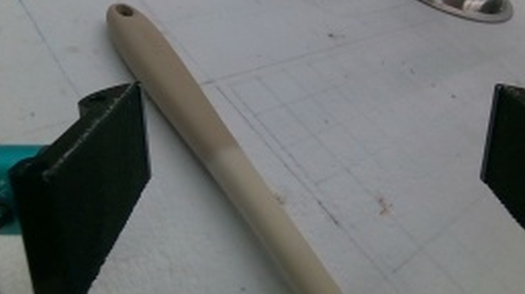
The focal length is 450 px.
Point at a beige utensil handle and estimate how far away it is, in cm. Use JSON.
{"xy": [152, 60], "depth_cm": 21.1}
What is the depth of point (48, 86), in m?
0.202
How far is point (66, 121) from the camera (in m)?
0.190
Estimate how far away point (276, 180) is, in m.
0.196
